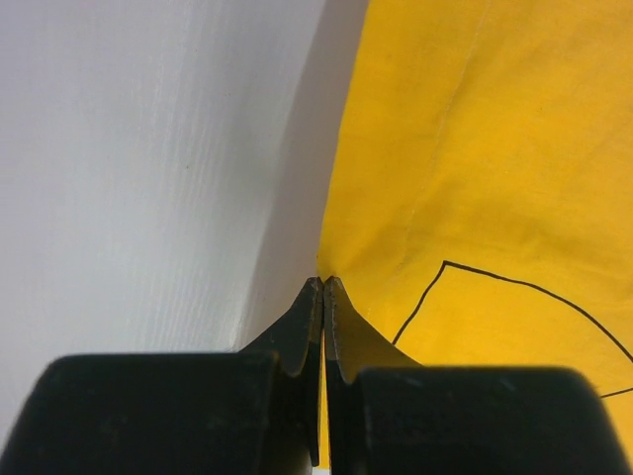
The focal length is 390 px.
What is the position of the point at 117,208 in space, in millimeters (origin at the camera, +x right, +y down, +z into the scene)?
(-93, -14, 174)

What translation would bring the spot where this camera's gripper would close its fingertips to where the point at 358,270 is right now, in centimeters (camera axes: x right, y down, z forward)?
(1.6, -0.4, 2.9)

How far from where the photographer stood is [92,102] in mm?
150

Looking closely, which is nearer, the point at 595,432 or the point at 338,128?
the point at 595,432

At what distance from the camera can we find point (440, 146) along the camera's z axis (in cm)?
15.5

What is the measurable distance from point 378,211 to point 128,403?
142 millimetres

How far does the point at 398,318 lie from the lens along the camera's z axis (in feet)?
0.638

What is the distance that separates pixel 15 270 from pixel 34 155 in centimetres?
6.7

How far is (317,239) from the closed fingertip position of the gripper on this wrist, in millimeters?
36

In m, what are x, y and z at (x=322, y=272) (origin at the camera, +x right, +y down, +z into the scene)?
(0.001, 0.016, 0.179)

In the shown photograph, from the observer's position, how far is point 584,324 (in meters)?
0.201

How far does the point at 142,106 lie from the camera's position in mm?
151

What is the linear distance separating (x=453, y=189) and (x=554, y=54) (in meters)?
0.060

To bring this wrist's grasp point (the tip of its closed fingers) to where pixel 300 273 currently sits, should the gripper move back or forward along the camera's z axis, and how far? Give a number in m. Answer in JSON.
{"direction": "forward", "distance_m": 0.041}

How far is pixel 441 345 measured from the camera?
0.204m

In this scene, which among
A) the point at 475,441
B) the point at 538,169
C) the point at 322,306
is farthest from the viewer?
the point at 538,169

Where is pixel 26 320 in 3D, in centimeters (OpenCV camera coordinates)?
(-16.1, 4.5, 20.8)

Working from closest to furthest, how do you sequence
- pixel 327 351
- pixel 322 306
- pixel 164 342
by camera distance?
pixel 327 351 < pixel 322 306 < pixel 164 342

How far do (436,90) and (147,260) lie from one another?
0.151 m

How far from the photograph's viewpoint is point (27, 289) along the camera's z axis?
19.8 cm

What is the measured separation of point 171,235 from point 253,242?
3.9 centimetres

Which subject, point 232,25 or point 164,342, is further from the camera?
point 164,342

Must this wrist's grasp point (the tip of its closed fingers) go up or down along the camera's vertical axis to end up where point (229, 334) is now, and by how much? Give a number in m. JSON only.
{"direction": "down", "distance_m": 0.034}

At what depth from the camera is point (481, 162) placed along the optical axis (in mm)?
158

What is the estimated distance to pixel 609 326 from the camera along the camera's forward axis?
20.1 cm

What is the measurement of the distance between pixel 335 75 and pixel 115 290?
0.497 ft
